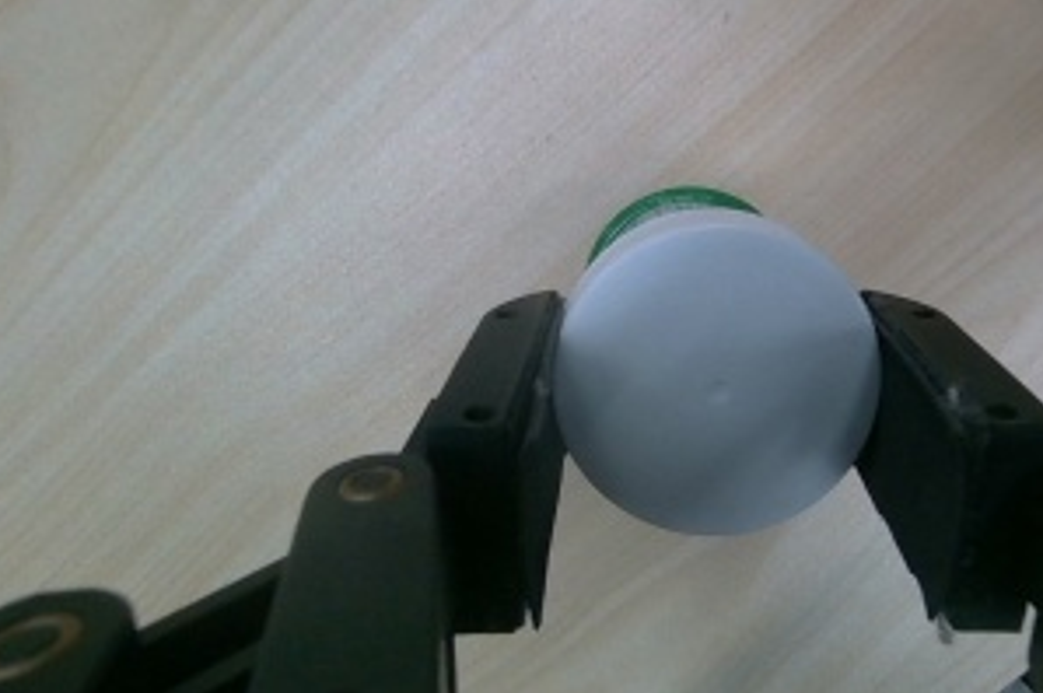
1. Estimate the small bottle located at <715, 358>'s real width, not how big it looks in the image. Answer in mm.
It's about 39 mm across.
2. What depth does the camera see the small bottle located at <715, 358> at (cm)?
Roughly 8.9 cm from the viewpoint.
